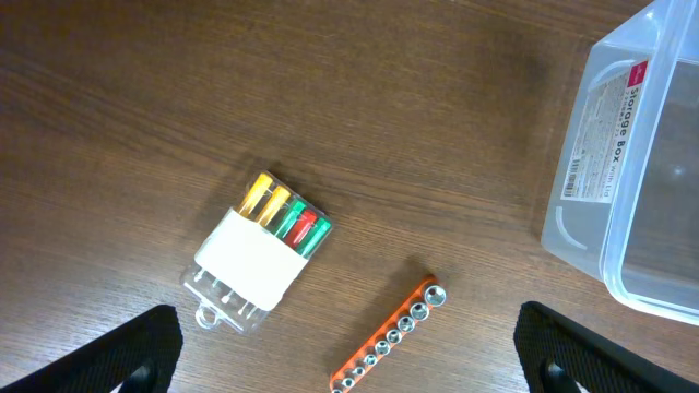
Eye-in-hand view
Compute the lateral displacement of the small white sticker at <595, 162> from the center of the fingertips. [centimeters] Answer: 14.9 cm to the right
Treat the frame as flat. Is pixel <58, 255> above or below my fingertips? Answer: above
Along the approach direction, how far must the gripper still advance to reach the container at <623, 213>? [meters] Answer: 0.085 m
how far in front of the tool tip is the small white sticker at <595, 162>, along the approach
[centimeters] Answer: 13.0 cm
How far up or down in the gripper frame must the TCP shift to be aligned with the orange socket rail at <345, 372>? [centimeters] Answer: 17.2 cm down
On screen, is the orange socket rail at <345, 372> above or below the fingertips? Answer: below
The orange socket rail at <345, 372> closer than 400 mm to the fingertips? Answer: yep
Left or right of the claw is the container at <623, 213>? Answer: right
